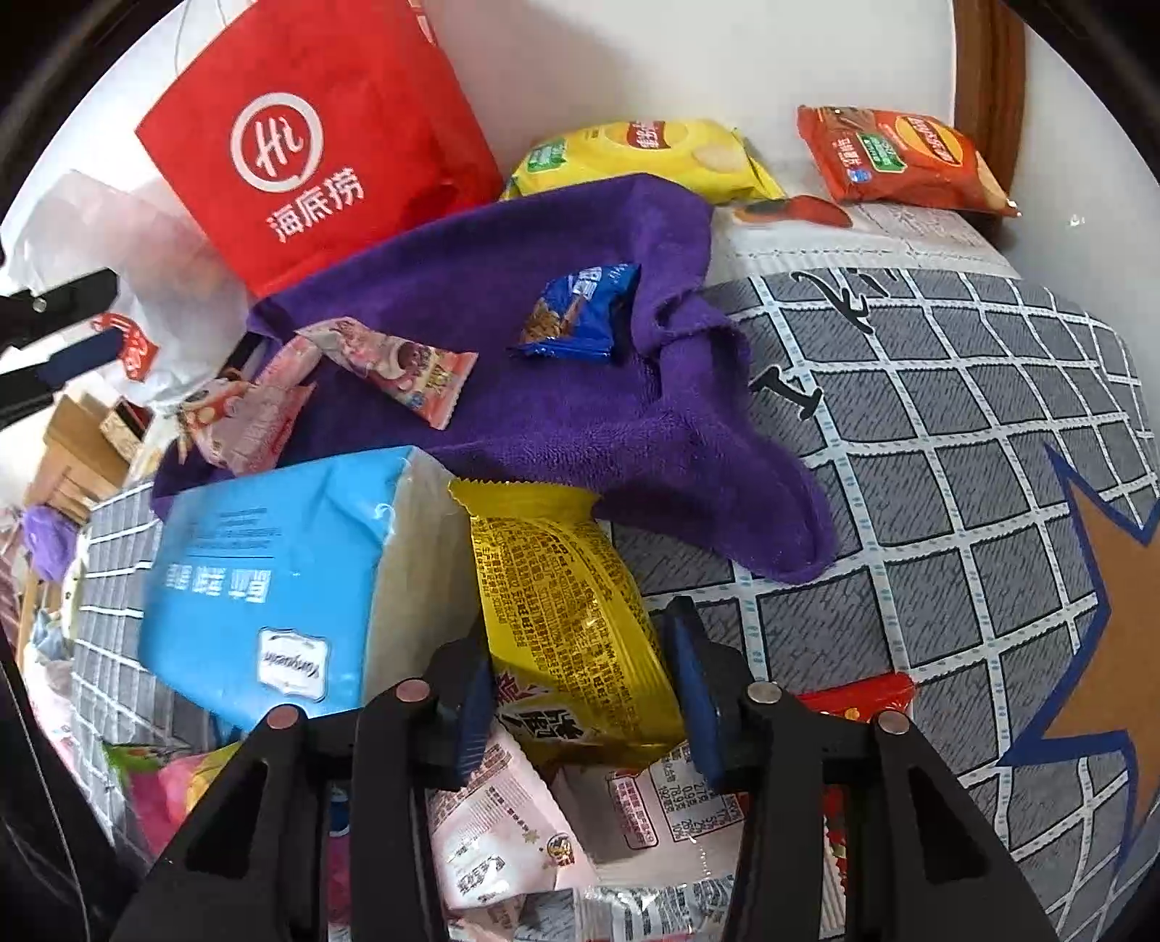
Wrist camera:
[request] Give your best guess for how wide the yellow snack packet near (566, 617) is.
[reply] 3.6 cm
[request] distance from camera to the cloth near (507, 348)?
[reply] 19.0 cm
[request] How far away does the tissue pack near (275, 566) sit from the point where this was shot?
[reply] 9.7 cm
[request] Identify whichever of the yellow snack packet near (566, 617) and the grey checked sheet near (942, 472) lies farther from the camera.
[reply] the grey checked sheet
